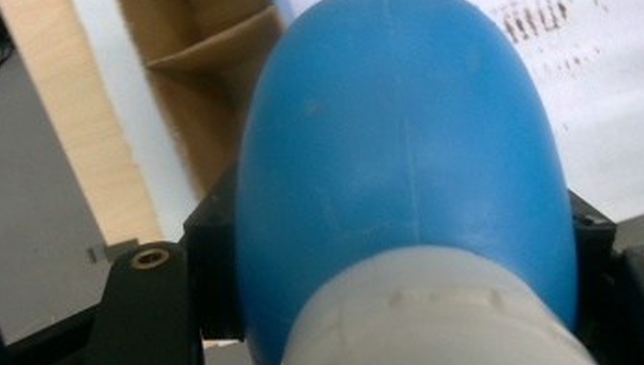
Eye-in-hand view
Query: What's the depth of the bottle at (402, 132) in this frame?
Result: approximately 6.9 cm
Query: Estimate how far from the lens the spot at (110, 102) is.
Result: approximately 44.4 cm
Query: What distance separates the spot at (445, 193) from the camera?
Result: approximately 6.6 cm
Query: How far into the scene is the spot at (19, 151), counting from the camera?
Result: approximately 107.1 cm
